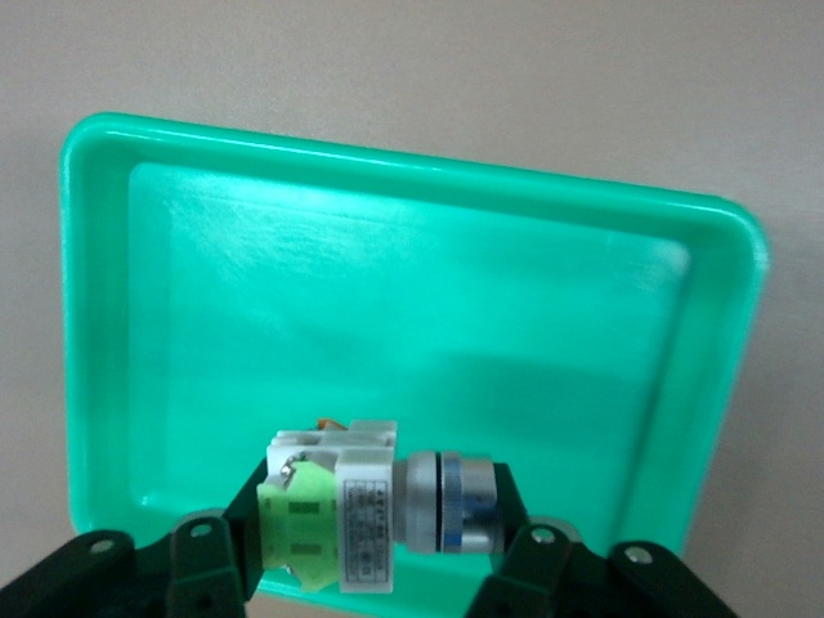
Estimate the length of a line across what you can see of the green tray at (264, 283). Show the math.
Actual size ≈ 32.9 cm
Edges: (66, 320), (722, 411)
Size in pixels = √((722 - 66)² + (411 - 320)²) = 662 px
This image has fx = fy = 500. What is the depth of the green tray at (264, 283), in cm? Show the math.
Depth = focal length · actual size / size in pixels = 500 · 32.9 / 662 = 24.8 cm
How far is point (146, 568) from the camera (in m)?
0.106
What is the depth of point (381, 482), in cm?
12.3
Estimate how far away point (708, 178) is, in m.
0.233
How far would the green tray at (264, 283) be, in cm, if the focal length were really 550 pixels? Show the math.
Depth = focal length · actual size / size in pixels = 550 · 32.9 / 662 = 27.3 cm
